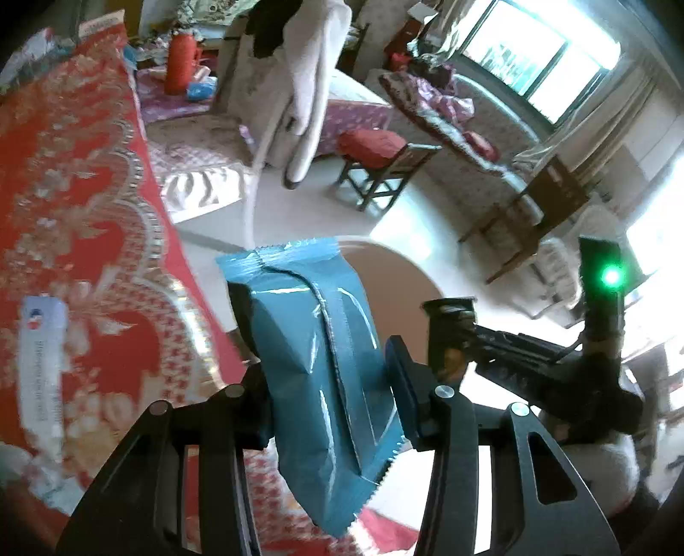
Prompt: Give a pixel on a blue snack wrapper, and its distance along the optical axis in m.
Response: (316, 364), 0.08 m

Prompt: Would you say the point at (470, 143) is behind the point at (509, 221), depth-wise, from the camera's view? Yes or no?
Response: yes

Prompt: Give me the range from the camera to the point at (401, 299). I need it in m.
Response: approximately 0.40 m

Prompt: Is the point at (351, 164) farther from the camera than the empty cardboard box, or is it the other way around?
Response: empty cardboard box not visible

